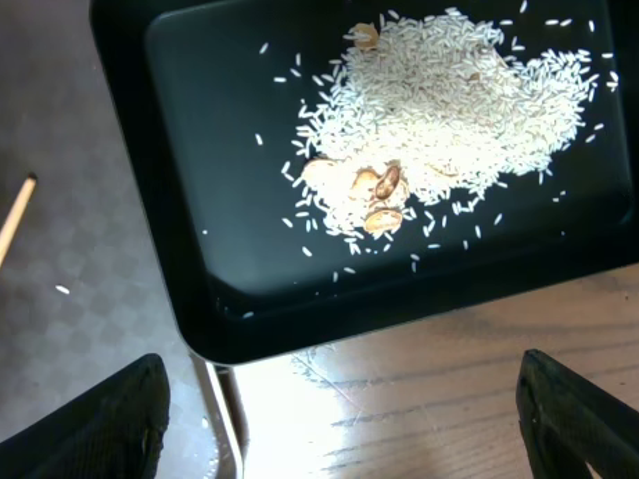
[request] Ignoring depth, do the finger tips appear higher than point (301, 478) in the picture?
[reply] Yes.
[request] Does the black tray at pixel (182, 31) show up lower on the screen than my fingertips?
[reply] No.
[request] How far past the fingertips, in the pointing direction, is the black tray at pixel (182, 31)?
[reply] Close to 0.179m.
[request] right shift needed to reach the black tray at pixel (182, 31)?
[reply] no
